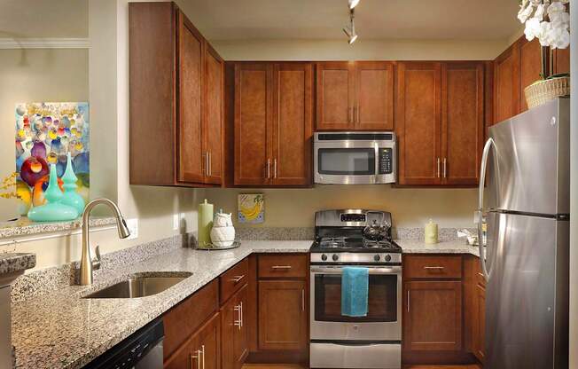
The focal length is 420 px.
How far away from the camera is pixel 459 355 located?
3.23 metres

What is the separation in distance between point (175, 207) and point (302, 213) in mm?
1181

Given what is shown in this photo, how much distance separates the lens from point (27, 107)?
11.4 ft

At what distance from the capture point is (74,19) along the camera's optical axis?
3246mm

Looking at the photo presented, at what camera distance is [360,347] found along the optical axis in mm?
3125

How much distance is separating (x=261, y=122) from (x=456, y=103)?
1.59 m

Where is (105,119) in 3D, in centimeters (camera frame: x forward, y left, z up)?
(227, 98, 35)

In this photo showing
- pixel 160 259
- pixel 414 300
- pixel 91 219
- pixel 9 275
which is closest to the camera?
pixel 9 275

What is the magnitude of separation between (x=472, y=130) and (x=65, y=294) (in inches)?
120

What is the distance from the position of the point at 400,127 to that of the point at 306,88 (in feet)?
2.71

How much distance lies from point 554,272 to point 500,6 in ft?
7.13

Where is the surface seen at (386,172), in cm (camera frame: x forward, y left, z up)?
(337, -78, 10)

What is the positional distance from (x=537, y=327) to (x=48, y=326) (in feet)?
6.07

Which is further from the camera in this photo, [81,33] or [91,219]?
[81,33]

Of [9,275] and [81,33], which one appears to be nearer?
[9,275]

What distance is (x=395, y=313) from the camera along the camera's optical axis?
3.12m

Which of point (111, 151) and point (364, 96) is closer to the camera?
point (111, 151)

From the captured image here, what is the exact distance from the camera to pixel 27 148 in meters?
3.38

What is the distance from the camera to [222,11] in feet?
10.4

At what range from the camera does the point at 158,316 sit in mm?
1502

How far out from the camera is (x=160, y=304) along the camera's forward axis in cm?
151

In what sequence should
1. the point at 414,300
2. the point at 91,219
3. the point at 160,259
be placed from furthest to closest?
the point at 414,300 > the point at 160,259 > the point at 91,219

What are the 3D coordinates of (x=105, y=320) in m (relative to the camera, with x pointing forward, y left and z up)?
(1.31, 0.57, -0.42)
